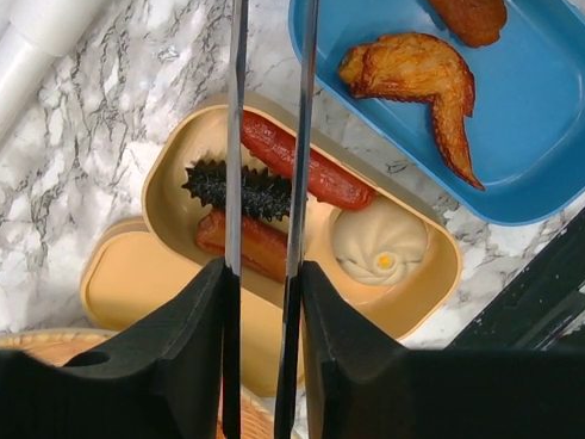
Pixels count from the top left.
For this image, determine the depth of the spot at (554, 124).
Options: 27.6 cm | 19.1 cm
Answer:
27.6 cm
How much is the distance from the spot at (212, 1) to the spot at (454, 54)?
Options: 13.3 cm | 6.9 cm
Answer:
13.3 cm
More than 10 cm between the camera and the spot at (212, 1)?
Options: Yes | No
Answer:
Yes
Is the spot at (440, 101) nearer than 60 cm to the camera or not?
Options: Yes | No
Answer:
Yes
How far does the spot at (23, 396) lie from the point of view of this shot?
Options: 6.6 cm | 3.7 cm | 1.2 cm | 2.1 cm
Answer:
3.7 cm
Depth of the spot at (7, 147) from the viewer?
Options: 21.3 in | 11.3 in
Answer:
11.3 in
